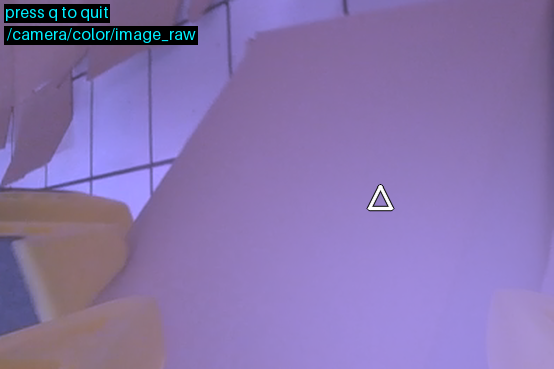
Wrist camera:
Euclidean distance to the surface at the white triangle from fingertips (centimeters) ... 7.6
